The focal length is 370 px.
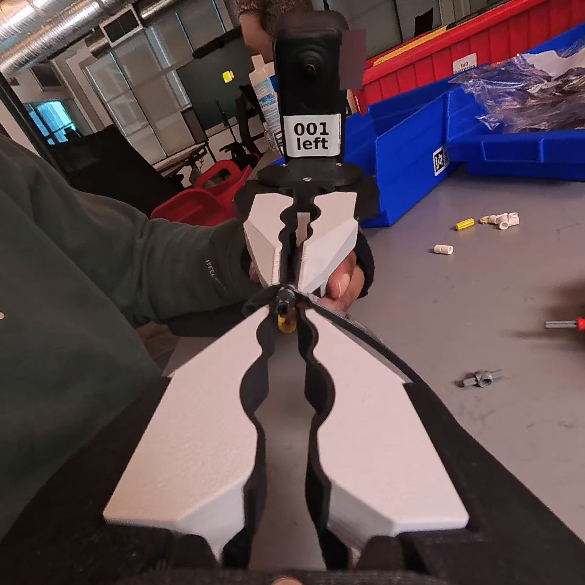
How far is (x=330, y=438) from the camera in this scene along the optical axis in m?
0.07

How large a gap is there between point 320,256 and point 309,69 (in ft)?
0.44

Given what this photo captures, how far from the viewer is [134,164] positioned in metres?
1.31

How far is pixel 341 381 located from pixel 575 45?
0.63 m

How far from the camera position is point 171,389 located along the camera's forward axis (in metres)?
0.09

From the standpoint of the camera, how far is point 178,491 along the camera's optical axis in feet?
0.21

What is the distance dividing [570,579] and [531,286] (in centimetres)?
26.7

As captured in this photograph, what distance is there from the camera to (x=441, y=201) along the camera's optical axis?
0.48m

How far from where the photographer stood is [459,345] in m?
0.25

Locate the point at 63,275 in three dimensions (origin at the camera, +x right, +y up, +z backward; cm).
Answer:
(-20.2, 1.1, -33.1)

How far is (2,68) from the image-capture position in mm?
5116

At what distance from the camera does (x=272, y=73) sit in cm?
114.2

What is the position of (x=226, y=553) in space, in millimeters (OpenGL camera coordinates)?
(-35, -140, -179)

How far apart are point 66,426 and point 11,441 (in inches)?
1.55

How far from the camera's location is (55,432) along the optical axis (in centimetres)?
24.6

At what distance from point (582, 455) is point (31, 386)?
32.5 centimetres

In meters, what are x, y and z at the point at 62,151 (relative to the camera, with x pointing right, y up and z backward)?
(-0.612, 0.361, -1.047)
